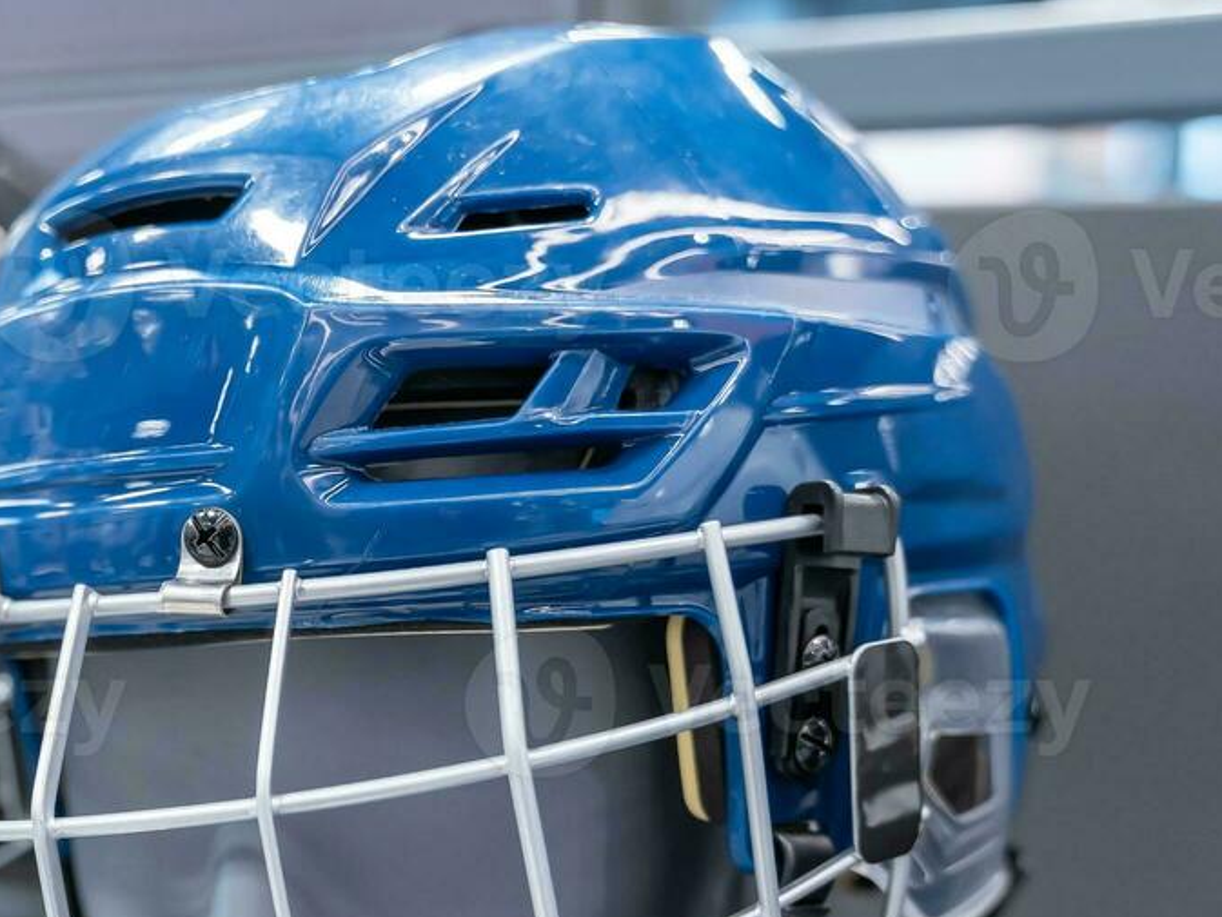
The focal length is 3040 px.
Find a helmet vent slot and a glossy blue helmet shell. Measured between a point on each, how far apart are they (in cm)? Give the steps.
Helmet vent slot: pixel (149, 211), depth: about 69.2 cm
Glossy blue helmet shell: pixel (494, 284), depth: about 64.3 cm
Difference across the image: about 7.7 cm
Depth difference = 69.2 - 64.3 = 4.9 cm
Straight-line distance = sqrt(difference across the image^2 + depth difference^2) = sqrt(7.7^2 + 4.9^2) = 9.1 cm
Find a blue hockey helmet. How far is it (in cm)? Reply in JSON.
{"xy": [429, 743], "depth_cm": 66.4}
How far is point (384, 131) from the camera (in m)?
0.66
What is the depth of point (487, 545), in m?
0.64
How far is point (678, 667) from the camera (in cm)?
65.2
